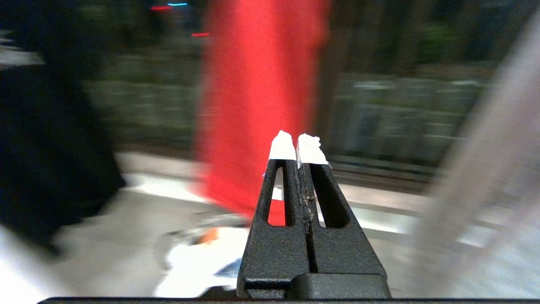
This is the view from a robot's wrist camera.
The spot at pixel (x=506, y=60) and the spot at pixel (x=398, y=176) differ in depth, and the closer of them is the spot at pixel (x=506, y=60).
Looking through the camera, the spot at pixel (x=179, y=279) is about 86.8 centimeters away.
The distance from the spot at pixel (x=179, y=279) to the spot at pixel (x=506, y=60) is 121.4 centimeters.
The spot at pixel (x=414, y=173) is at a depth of 114.3 centimeters.
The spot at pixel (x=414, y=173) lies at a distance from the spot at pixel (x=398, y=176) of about 6.8 centimeters.
